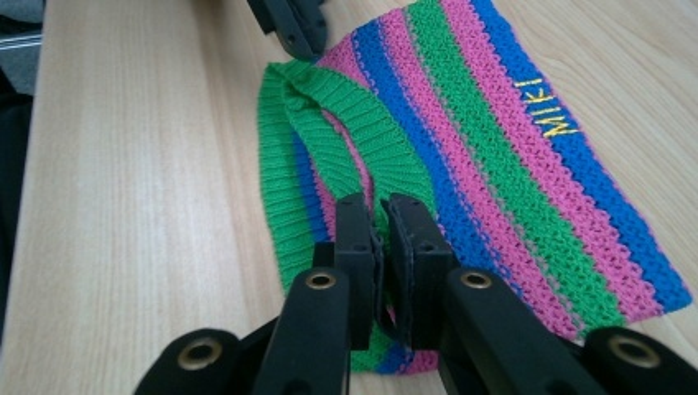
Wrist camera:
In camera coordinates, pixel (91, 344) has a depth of 13.0 centimeters.
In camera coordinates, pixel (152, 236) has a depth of 15.0 centimeters.
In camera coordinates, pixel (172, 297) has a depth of 13.9 centimeters.
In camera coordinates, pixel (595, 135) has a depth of 19.0 centimeters.
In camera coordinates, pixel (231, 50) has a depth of 20.6 centimeters.
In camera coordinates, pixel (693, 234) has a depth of 16.4 centimeters.
